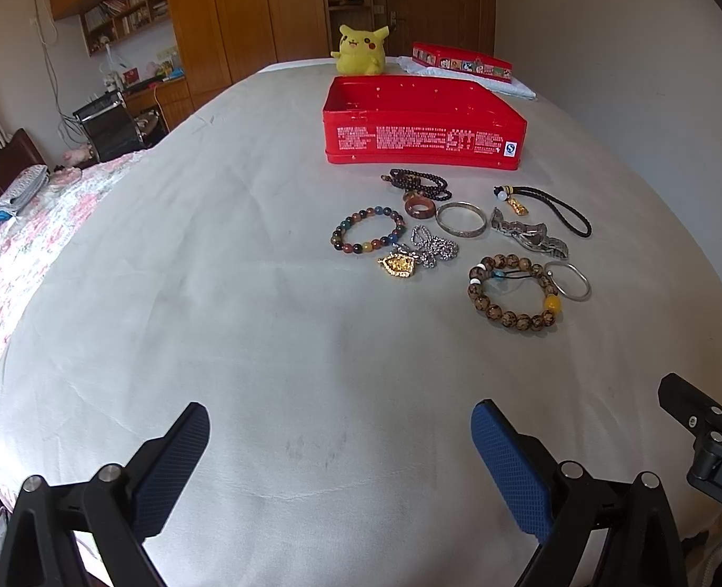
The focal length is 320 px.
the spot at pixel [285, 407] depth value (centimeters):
17.4
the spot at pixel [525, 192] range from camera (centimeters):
32.1
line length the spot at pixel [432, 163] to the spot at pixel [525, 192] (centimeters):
11.7
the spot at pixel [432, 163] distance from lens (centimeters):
36.3
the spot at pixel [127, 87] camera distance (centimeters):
202.9
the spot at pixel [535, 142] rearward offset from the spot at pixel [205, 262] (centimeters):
18.3
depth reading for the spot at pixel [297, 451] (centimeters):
15.7
